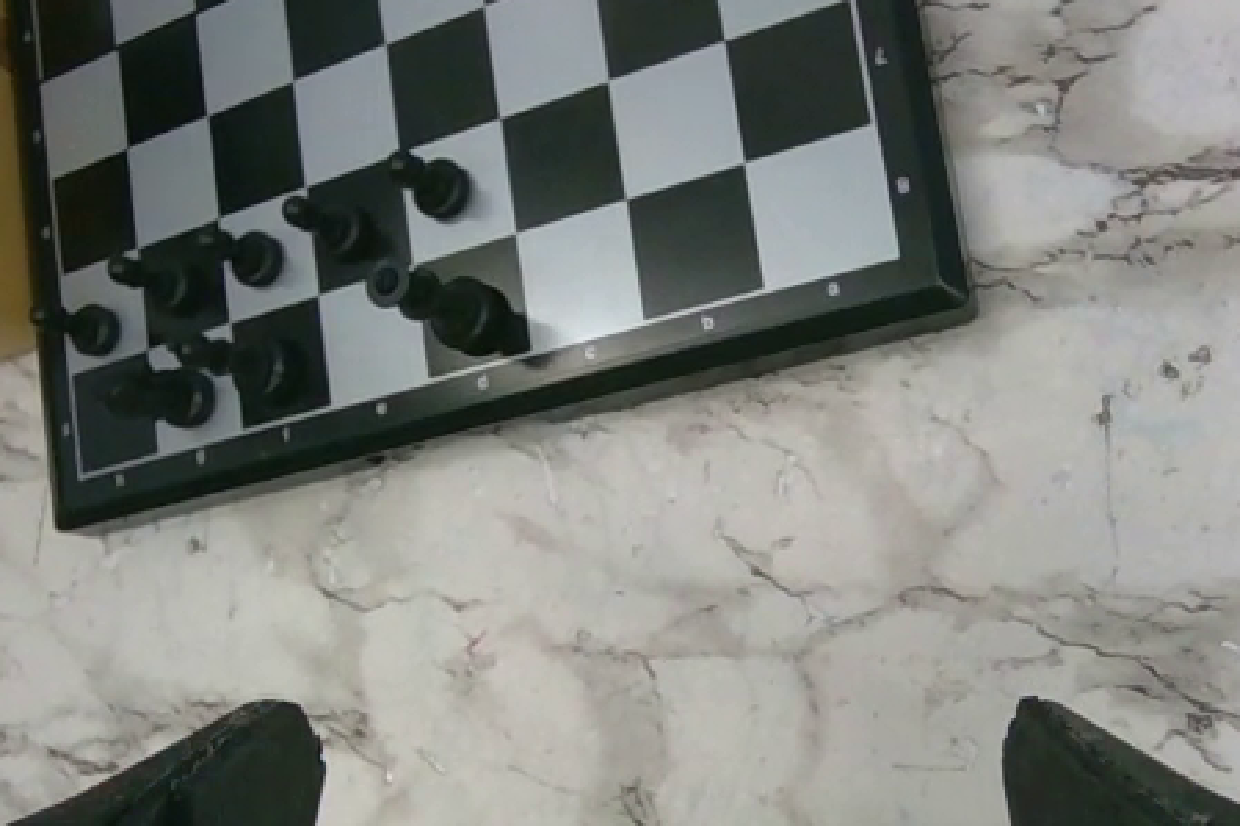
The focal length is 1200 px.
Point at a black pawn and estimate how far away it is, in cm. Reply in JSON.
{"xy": [343, 227], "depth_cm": 32.5}
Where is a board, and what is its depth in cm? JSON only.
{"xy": [653, 56], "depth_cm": 29.8}
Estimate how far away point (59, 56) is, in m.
0.373
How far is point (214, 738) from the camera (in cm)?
12.7
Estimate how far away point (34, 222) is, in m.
0.374
